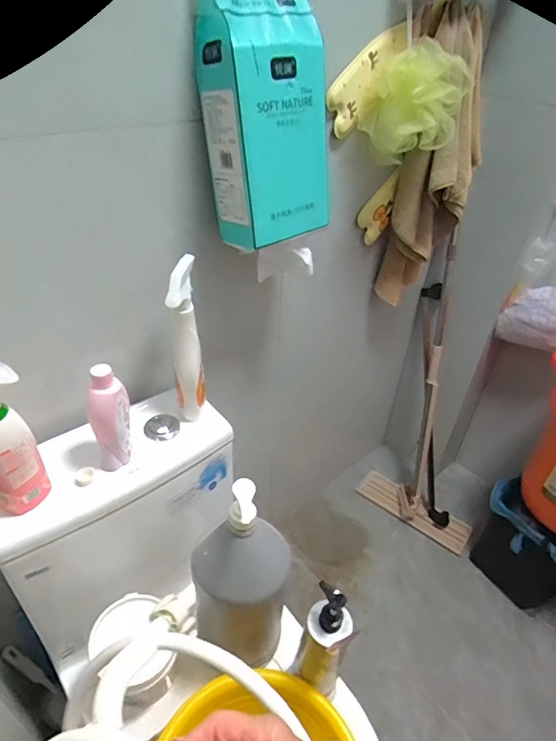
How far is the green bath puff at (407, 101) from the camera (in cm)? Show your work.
Opposite edges: (437, 41), (386, 165)
Actual size ≈ 24.1 cm
Apparent size = sqrt((437 - 386)^2 + (165 - 41)^2) = 134 px
Focal length ≈ 460 px
Distance = focal length * actual size / apparent size = 460 * 24.1 / 134 = 82.7 cm
